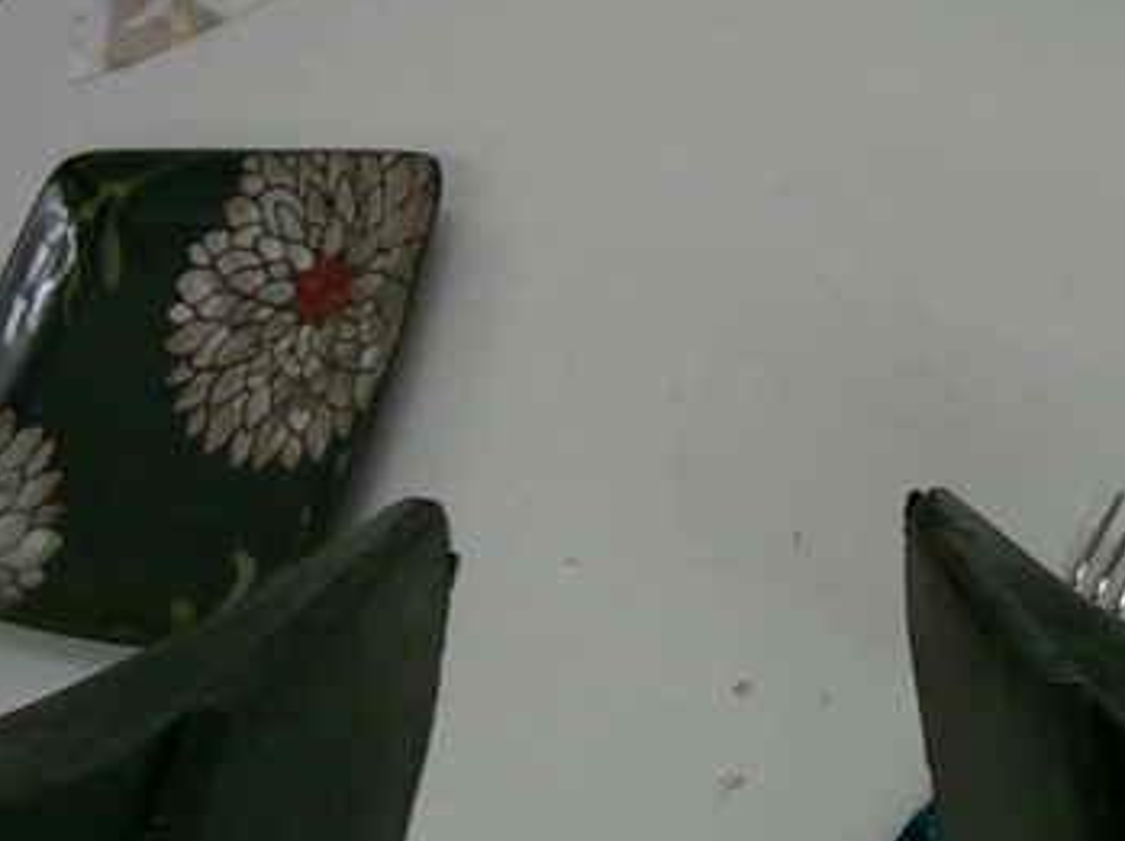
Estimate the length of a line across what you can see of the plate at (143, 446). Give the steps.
Real size: about 19.2 cm
Opposite edges: (57, 630), (273, 151)
Size in the image = sqrt((273 - 57)^2 + (630 - 151)^2) = 525 px
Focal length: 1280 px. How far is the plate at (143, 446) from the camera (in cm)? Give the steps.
Distance = focal length * real size / size in the image = 1280 * 19.2 / 525 = 46.8 cm
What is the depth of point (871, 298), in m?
0.410
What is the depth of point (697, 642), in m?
0.378
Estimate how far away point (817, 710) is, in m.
0.358
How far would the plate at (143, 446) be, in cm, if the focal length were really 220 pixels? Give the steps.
Distance = focal length * real size / size in the image = 220 * 19.2 / 525 = 8.0 cm
